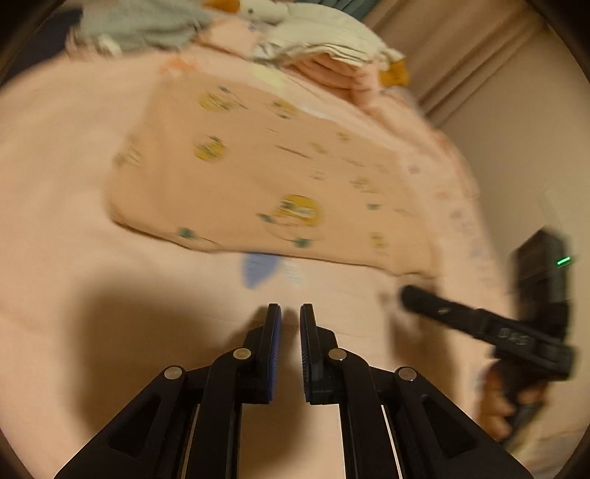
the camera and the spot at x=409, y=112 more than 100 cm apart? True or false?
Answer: False.
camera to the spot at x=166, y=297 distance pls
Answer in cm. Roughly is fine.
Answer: Depth: 10 cm.
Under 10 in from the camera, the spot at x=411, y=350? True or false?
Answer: True.
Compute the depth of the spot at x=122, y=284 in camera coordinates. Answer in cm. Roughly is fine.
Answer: The depth is 9 cm.
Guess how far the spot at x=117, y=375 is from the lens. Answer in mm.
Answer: Depth: 71 mm.
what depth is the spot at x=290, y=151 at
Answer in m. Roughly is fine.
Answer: 0.20 m.
